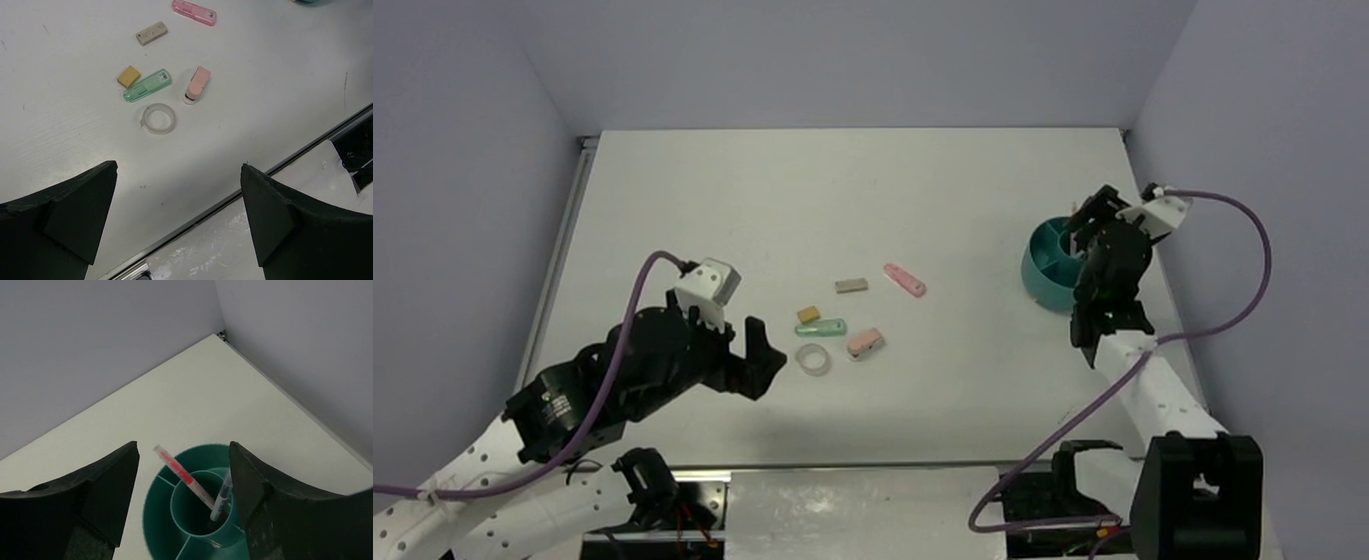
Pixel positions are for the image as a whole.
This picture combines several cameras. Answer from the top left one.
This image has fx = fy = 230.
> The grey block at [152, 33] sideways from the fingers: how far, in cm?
My estimate is 5.5 centimeters left.
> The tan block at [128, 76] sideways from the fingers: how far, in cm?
My estimate is 8.9 centimeters left.
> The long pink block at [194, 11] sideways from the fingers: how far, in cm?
My estimate is 1.7 centimeters right.
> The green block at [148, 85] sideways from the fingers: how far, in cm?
My estimate is 5.8 centimeters left.
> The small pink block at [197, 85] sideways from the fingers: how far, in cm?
My estimate is 2.1 centimeters right.
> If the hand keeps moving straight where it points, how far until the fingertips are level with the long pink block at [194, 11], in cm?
Looks like 36.5 centimeters.
